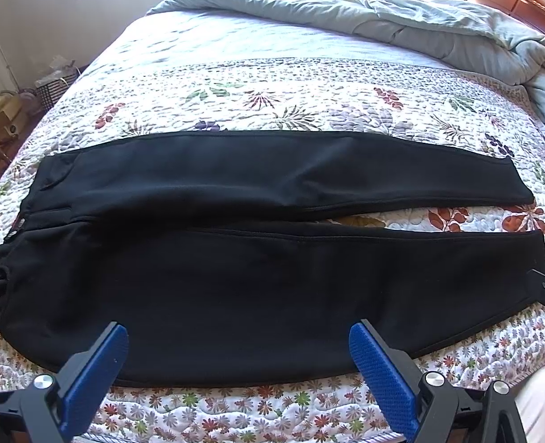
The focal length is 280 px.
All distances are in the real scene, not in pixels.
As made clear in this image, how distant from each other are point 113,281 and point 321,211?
0.823ft

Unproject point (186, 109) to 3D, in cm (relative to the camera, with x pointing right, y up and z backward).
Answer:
(-15.6, 21.6, -47.2)

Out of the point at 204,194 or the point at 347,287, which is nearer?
the point at 347,287

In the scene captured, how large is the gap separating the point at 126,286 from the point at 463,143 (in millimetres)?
598

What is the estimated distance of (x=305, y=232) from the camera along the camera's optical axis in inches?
11.90

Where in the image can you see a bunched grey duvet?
(440, 25)

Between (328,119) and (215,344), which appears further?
(328,119)

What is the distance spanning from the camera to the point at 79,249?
10.20 inches

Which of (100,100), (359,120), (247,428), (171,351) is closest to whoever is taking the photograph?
(247,428)

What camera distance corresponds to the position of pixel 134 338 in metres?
0.227

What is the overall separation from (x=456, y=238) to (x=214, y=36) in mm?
953

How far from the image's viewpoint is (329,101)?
487 mm

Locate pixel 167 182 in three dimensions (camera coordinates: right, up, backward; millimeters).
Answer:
(-137, 54, -342)

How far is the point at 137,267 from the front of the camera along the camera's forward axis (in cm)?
27.1

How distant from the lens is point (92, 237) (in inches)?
10.62

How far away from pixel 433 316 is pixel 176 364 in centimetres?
27.1

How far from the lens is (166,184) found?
0.334 metres

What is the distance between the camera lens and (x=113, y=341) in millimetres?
88
